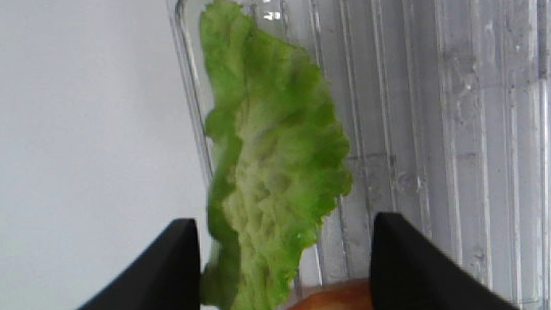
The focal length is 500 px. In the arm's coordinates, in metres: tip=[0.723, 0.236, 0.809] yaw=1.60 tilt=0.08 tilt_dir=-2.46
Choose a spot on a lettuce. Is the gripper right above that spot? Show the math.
Lettuce: pixel (281, 174)
Where the gripper would land: (287, 153)
Error right in the picture ≈ -0.002 m
Error up in the picture ≈ -0.008 m
Picture right, in the arm's axes = (cos(yaw), sin(yaw)) = (cos(1.60), sin(1.60)) = (-0.029, 1.000)
Picture up, in the arm's axes = (-sin(yaw), cos(yaw)) = (-1.000, -0.029)
Move = error right * picture right + error up * picture up = -0.002 * (-0.029, 1.000) + (-0.008) * (-1.000, -0.029) = (0.008, -0.002) m
Goal = tip + move = (0.723, 0.236) + (0.008, -0.002) = (0.731, 0.234) m
Length of the move = sqrt(0.008^2 + (-0.002)^2) = 0.008 m
Lined up (within 0.02 m)? 0.008 < 0.02, so yes
